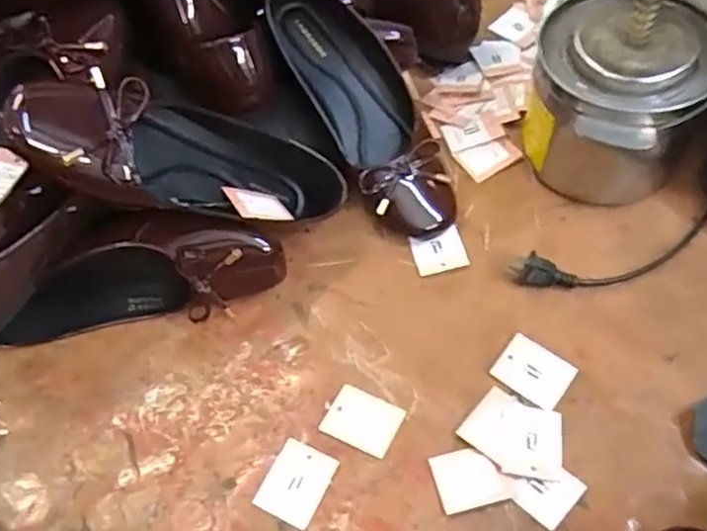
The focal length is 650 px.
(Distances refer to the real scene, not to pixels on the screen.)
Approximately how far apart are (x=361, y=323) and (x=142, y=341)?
171mm

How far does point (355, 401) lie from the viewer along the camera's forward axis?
18.33 inches

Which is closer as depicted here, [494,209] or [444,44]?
[494,209]

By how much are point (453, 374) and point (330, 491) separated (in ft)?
0.403

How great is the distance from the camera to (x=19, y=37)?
0.460 m

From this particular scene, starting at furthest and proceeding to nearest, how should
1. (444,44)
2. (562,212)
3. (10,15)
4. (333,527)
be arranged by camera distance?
(444,44) > (562,212) > (10,15) > (333,527)

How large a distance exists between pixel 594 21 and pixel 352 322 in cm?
29.8

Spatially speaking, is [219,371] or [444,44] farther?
[444,44]

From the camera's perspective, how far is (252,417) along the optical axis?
468 millimetres

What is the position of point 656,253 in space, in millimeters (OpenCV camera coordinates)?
(242, -9, 519)

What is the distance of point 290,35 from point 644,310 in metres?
0.363

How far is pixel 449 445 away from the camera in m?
0.442

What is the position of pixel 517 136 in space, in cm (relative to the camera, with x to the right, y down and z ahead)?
(14.6, -11.4, 58.6)

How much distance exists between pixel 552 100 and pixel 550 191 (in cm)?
7.5

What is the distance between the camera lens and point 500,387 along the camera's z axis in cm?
46.6

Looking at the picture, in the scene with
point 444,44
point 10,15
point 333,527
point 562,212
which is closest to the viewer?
point 333,527

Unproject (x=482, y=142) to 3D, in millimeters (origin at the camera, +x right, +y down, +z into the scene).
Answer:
(116, -110, 593)

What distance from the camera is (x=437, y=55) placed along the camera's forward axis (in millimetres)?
645

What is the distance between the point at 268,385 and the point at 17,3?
314 millimetres

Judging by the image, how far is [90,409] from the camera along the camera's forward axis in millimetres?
478

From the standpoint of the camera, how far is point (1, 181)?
1.527 ft

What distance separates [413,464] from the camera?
1.436 ft

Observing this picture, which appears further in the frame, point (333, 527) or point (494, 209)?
point (494, 209)
